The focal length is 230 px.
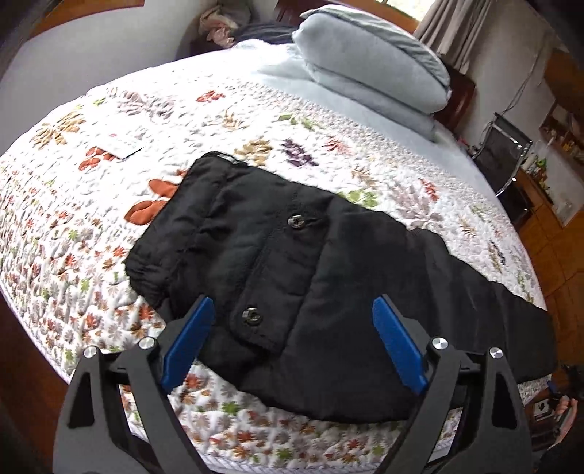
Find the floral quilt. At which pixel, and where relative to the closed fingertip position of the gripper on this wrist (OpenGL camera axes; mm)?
(110,226), offset (-180, 49, -37)

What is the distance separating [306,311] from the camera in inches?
6.04

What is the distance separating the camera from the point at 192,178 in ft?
0.593

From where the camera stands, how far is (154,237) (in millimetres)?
136

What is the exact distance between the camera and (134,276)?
118 mm

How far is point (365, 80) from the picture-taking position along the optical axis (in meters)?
0.707

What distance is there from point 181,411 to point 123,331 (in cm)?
7.6

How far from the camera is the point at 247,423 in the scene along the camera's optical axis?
130 millimetres

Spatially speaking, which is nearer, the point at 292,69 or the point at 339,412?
the point at 339,412

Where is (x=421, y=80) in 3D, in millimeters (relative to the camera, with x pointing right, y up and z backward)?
(542, 678, -645)

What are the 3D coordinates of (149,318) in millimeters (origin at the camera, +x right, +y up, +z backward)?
(-112, -60, -142)

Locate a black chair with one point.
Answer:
[504,153]

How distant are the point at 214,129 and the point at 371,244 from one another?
314 millimetres

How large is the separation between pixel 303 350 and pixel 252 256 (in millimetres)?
77

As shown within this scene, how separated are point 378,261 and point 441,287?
0.102m

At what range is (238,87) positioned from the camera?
1.674ft

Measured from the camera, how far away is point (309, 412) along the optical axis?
0.119 meters

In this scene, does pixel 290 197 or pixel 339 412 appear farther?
pixel 290 197

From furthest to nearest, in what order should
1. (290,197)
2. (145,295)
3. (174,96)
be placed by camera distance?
(174,96) > (290,197) > (145,295)

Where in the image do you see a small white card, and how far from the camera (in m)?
[120, 146], 0.230 m
